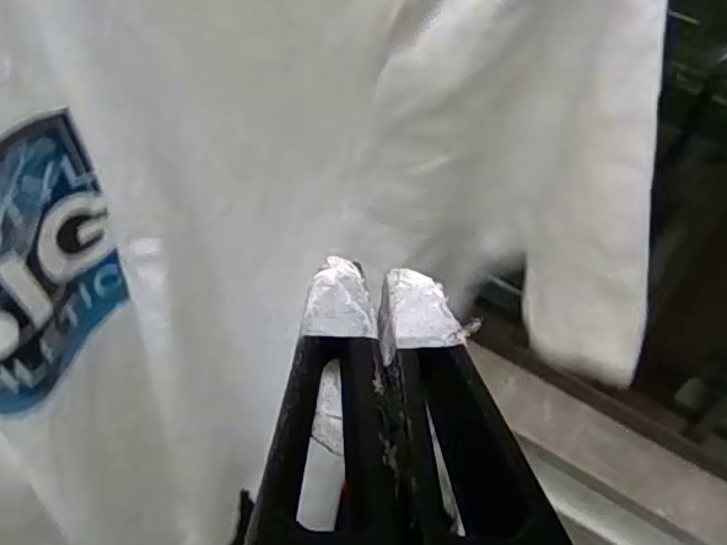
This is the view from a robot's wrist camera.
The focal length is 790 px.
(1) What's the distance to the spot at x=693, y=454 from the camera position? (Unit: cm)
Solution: 103.0cm
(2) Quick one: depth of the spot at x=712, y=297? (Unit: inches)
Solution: 34.7in
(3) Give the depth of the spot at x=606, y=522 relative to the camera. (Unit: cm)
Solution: 118.2cm
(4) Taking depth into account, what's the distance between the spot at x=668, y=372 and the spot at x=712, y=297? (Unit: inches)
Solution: 6.3in
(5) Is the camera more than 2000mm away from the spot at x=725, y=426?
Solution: Nope
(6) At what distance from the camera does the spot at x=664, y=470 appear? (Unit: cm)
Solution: 102.4cm
